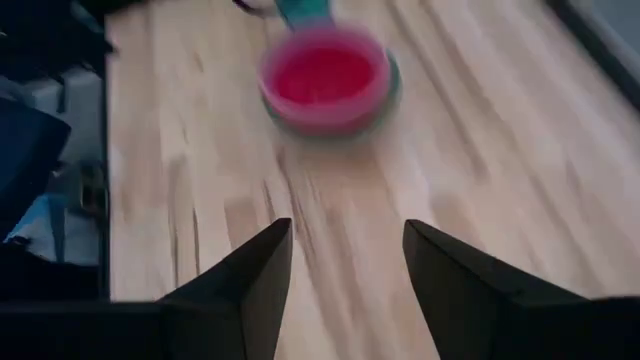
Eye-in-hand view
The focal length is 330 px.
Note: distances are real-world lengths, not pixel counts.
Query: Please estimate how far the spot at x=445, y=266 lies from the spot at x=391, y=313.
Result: About 32 cm, straight-line.
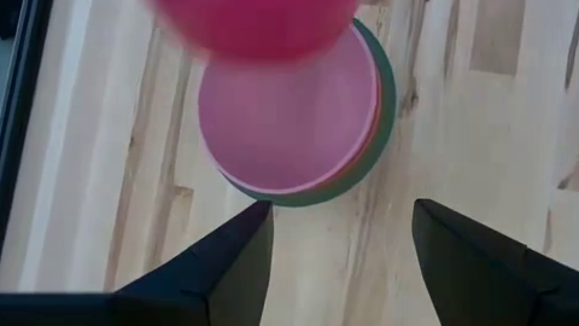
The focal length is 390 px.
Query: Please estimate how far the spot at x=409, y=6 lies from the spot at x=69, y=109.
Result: About 40 cm, straight-line.
